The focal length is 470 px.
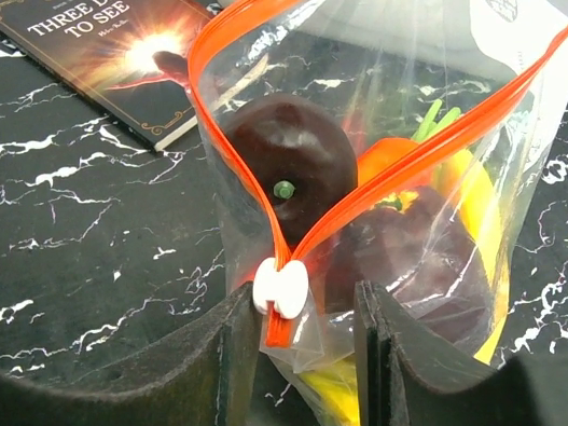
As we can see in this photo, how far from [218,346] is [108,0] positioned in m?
0.460

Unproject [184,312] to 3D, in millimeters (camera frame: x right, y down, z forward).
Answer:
(-67, 68, 326)

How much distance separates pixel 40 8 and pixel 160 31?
0.348 ft

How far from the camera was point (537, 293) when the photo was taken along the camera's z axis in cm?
37.7

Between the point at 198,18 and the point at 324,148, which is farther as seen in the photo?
the point at 198,18

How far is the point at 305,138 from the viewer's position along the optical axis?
0.180 meters

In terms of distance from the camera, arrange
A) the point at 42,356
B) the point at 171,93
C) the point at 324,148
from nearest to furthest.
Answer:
the point at 324,148
the point at 42,356
the point at 171,93

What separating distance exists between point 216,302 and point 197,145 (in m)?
0.143

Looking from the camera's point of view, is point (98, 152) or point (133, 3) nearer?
point (98, 152)

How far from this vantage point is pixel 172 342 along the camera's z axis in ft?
0.323

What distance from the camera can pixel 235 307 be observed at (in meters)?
0.120

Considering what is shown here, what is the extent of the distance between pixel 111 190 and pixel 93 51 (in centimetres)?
14.4

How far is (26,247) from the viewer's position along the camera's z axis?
336 mm

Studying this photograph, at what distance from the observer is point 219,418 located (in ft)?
0.311

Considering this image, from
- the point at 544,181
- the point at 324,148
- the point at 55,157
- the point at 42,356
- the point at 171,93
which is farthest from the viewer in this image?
the point at 544,181

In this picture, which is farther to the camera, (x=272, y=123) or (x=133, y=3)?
(x=133, y=3)

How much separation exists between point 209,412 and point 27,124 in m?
0.372

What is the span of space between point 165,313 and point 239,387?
222 mm

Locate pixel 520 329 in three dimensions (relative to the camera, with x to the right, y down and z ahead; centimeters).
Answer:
(19.1, 9.4, 35.6)

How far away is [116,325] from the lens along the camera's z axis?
31.6 cm

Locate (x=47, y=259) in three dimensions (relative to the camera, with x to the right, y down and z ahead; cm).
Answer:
(-16.0, 3.2, 33.4)

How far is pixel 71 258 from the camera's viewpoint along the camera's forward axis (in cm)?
33.7

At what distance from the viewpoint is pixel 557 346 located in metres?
0.352
